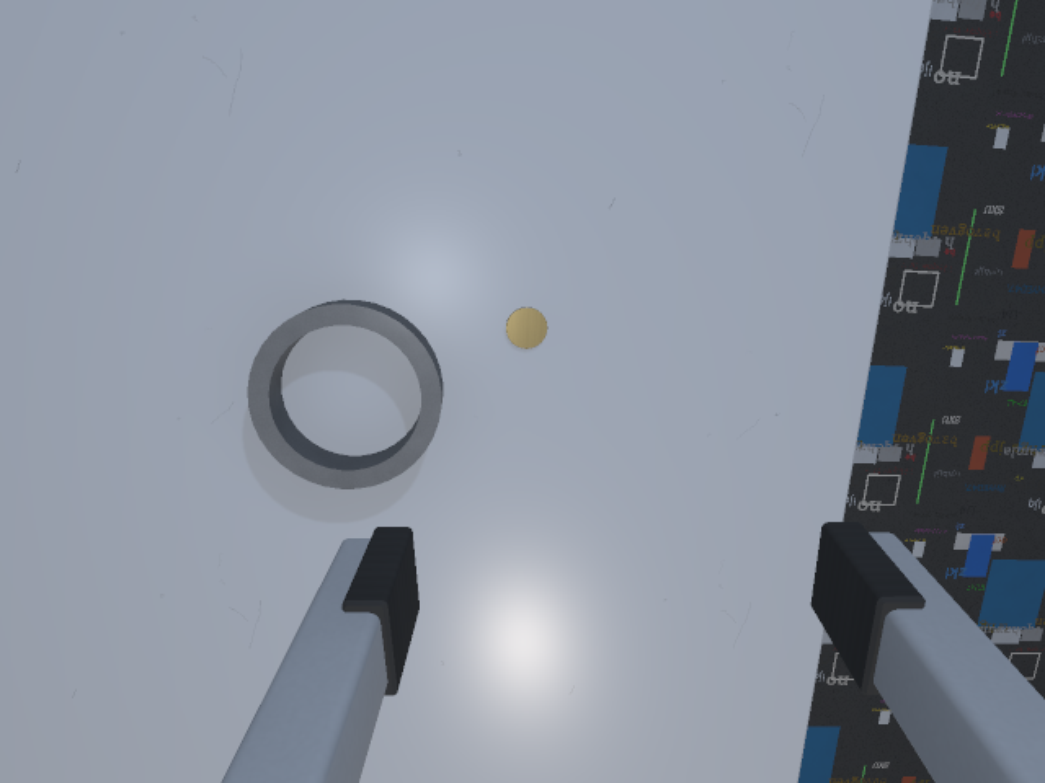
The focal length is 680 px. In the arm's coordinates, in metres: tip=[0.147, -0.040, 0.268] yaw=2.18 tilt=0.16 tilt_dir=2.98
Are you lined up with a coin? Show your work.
Coin: at (526, 327)
Where the gripper would land: (507, 328)
Error right in the image ≈ 0.010 m
Error up in the image ≈ 0.000 m
Image right, in the arm's axes = (cos(yaw), sin(yaw)) = (cos(2.18), sin(2.18)) = (-0.572, 0.820)
Image up, in the arm's axes = (-sin(yaw), cos(yaw)) = (-0.820, -0.572)
Move = error right · image right + error up · image up = 0.010 · (-0.572, 0.820) + 0.000 · (-0.820, -0.572) = (-0.006, 0.008) m
Target = tip + move = (0.147, -0.040) + (-0.006, 0.008) = (0.141, -0.032) m
Length of the move = √((-0.006)² + 0.008²) = 0.010 m
Lined up (within 0.02 m)? 0.010 < 0.02, so yes
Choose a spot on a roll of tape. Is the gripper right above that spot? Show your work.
Roll of tape: at (304, 449)
Where the gripper would land: (507, 328)
Error right in the image ≈ -0.110 m
Error up in the image ≈ -0.058 m
Image right, in the arm's axes = (cos(yaw), sin(yaw)) = (cos(2.18), sin(2.18)) = (-0.572, 0.820)
Image up, in the arm's axes = (-sin(yaw), cos(yaw)) = (-0.820, -0.572)
Move = error right · image right + error up · image up = -0.110 · (-0.572, 0.820) + (-0.058) · (-0.820, -0.572) = (0.110, -0.057) m
Target = tip + move = (0.147, -0.040) + (0.110, -0.057) = (0.257, -0.097) m
Length of the move = √(0.110² + (-0.057)²) = 0.124 m
Lined up (within 0.02 m)? 0.124 ≥ 0.02, so no
